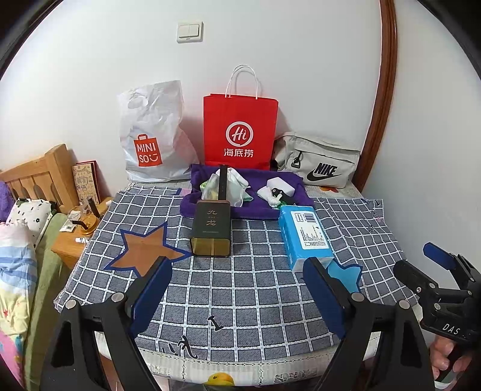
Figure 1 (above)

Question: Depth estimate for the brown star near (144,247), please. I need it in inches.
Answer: 14.8 inches.

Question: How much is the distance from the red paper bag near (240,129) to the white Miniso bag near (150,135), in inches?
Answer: 10.7 inches.

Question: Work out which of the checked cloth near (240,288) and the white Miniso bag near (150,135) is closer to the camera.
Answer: The checked cloth.

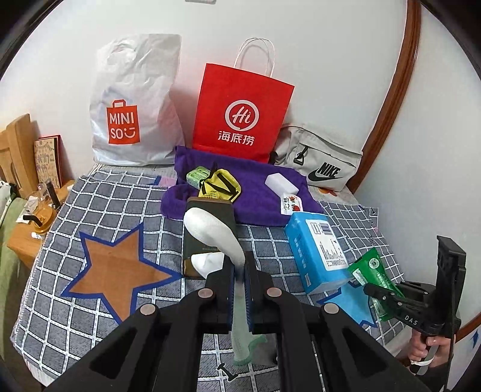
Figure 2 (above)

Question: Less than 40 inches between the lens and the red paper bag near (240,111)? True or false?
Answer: True.

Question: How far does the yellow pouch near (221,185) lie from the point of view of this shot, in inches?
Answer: 15.6 inches.

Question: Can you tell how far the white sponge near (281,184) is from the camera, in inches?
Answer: 18.4 inches.

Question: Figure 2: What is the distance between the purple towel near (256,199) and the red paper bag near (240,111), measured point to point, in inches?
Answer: 8.7 inches.

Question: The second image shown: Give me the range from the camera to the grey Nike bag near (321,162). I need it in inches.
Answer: 20.6 inches.

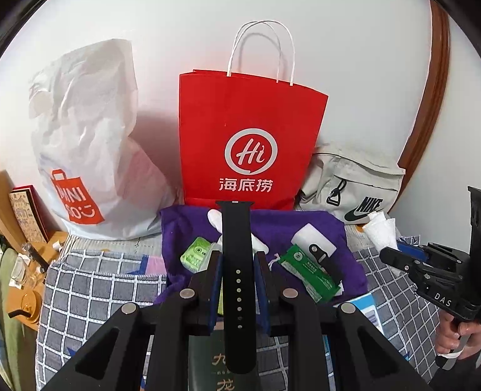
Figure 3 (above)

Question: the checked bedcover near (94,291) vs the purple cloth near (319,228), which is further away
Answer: The purple cloth.

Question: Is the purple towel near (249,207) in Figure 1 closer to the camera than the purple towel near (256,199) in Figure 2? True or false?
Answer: False.

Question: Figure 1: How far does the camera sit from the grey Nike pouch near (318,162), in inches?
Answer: 23.2 inches.

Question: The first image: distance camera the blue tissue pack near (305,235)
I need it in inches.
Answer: 14.7 inches.

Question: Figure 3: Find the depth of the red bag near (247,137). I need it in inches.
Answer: 11.2 inches.

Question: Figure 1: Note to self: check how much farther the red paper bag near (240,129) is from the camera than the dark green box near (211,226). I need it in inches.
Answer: 6.7 inches.

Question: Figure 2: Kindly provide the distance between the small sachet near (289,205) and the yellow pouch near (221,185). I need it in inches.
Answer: 6.7 inches.

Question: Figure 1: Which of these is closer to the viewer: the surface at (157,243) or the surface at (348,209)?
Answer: The surface at (157,243).

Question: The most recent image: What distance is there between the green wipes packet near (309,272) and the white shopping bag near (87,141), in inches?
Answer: 15.3 inches.

